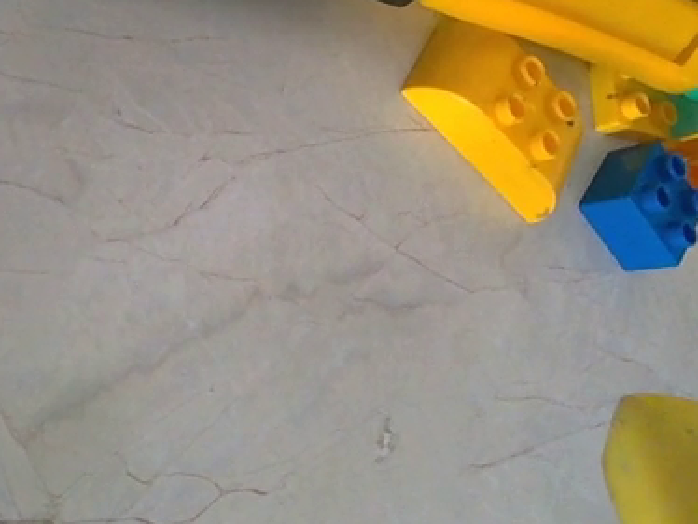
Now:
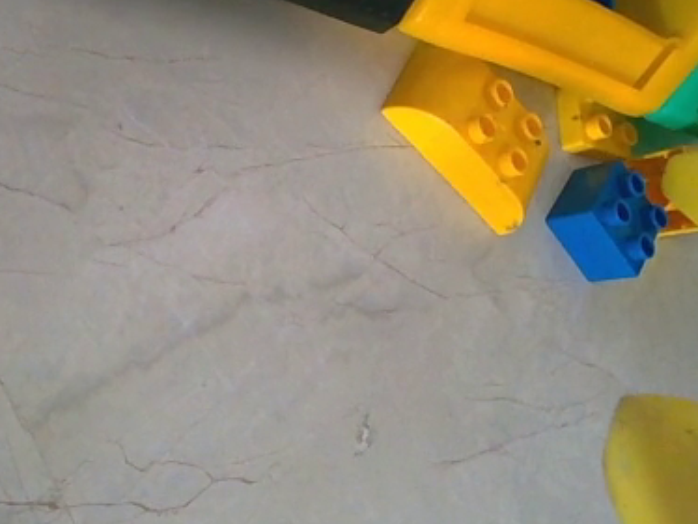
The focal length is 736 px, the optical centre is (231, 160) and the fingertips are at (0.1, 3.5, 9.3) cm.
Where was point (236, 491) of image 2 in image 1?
[247, 503]
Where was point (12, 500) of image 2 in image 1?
[3, 518]
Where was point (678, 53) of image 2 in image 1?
out of view
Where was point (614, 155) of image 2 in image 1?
[653, 136]
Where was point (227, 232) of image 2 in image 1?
[235, 224]
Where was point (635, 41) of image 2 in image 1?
[677, 13]
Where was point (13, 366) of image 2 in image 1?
[4, 373]
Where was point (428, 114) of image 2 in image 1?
[452, 94]
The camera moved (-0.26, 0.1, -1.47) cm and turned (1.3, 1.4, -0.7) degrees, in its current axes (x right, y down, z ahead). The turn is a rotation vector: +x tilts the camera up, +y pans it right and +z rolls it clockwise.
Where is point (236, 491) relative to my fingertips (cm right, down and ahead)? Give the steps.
Match in image 1: (247, 503)
Lens distortion: small
Corrected for the turn = (247, 503) rotated by (-1.3, -1.4, 0.7) degrees = (225, 524)
Parallax in y = 524 - 491 = 33 px
Pixels from centre = 524 - 160 = 364 px
Depth = (focal length * move down - pixels from centre * move ahead) / parallax = (736 * 0.1 - 364 * (-1.47)) / 33 = (73.6 - (-535.08)) / 33 = 608.68 / 33 = 18.4 cm
Right of the camera = (x - centre x) * depth / focal length = (236 - 231) * 18.4 / 736 = 0.1 cm
Down from the camera = (y - centre y) * depth / focal length = (491 - 160) * 18.4 / 736 = 8.3 cm
From the fingertips = (right, down, depth) - fingertips = (0.1, 8.3, 18.4) - (0.1, 3.5, 9.3) = (0.0, 4.8, 9.1) cm
Between the fingers? no
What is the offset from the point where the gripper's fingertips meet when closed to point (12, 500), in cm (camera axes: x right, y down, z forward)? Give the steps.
Match in image 1: (3, 518)
Lens distortion: small
Corrected for the turn = (3, 518) rotated by (-1.3, -1.4, 0.7) degrees = (-24, 539)
Parallax in y = 539 - 500 = 39 px
Pixels from centre = 539 - 160 = 379 px
Depth = (focal length * move down - pixels from centre * move ahead) / parallax = (736 * 0.1 - 379 * (-1.47)) / 39 = (73.6 - (-557.13)) / 39 = 630.73 / 39 = 16.2 cm
Right of the camera = (x - centre x) * depth / focal length = (12 - 231) * 16.2 / 736 = -4.8 cm
Down from the camera = (y - centre y) * depth / focal length = (500 - 160) * 16.2 / 736 = 7.5 cm
From the fingertips = (right, down, depth) - fingertips = (-4.8, 7.5, 16.2) - (0.1, 3.5, 9.3) = (-4.9, 4.0, 6.9) cm
Between the fingers? no
